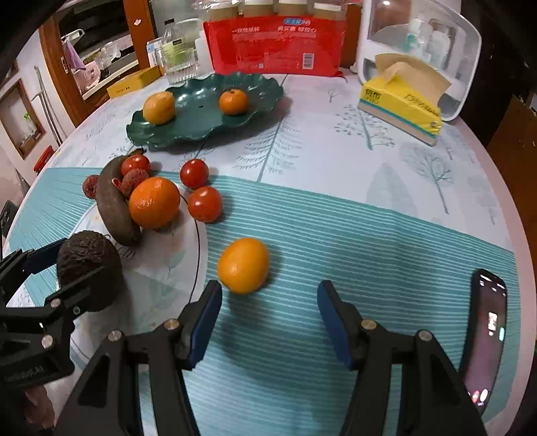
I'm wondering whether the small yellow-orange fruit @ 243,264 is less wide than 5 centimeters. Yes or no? Yes.
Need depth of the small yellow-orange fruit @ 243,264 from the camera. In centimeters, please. 11.7 centimeters.
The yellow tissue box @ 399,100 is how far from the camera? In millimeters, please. 205 millimeters.
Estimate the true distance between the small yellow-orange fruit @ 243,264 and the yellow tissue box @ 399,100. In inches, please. 11.8 inches.
